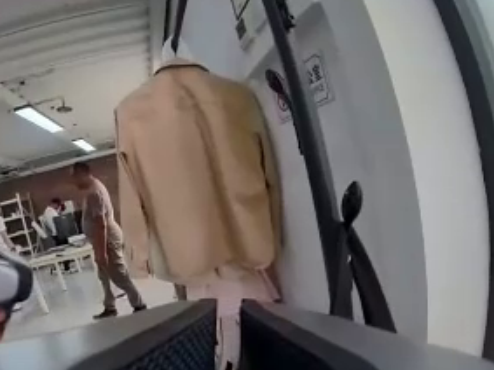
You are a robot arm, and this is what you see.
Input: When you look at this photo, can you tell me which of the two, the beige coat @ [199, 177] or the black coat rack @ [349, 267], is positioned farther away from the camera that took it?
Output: the beige coat
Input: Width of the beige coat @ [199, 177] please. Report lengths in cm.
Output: 51.4 cm
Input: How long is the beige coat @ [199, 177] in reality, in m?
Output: 0.742 m
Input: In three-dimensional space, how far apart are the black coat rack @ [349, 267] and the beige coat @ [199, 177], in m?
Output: 0.671 m
